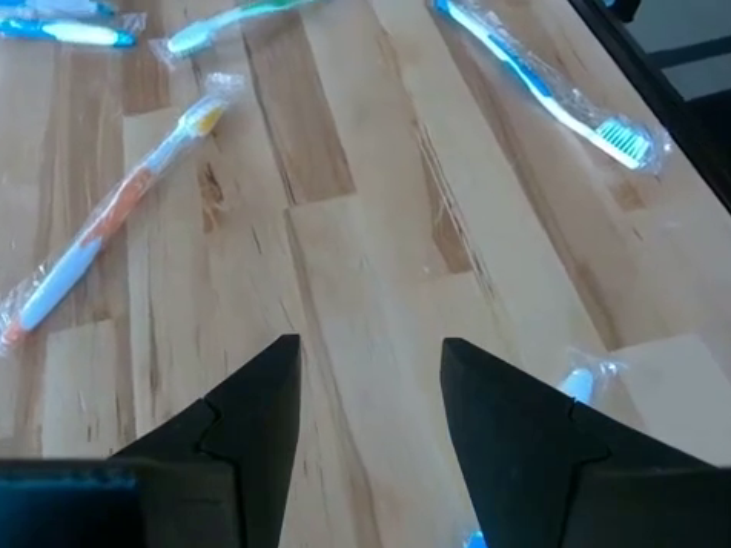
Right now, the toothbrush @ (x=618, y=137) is 23.5 centimeters from the gripper tips.
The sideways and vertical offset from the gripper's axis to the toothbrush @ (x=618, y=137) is 14.7 centimeters to the right and 3.8 centimeters up.
